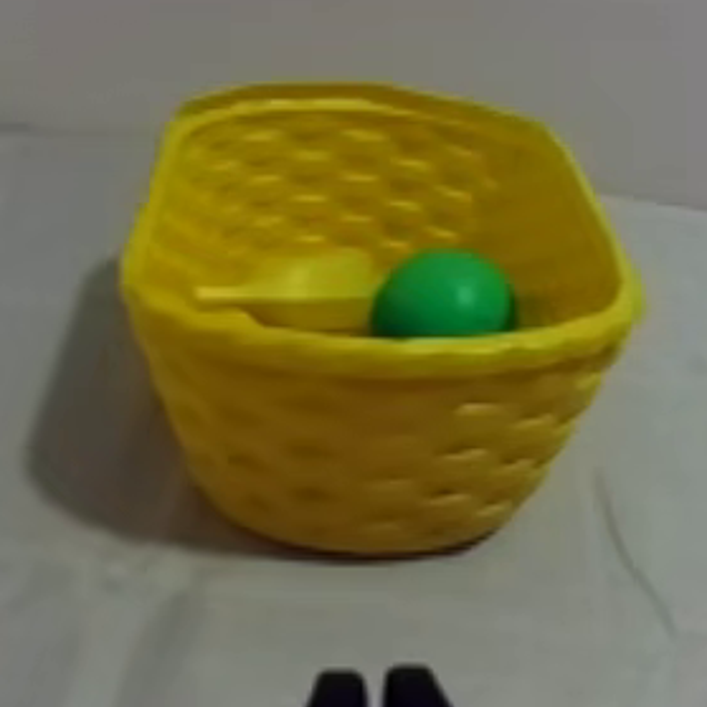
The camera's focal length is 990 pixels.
Which one's further back, the banana at (295, 285) or the yellow basket at (363, 454)?
banana
Do you know how wide the yellow basket at (363, 454) is? [mm] Number only.
167
depth of the round green toy at (444, 292)
[mm] Number only.
433
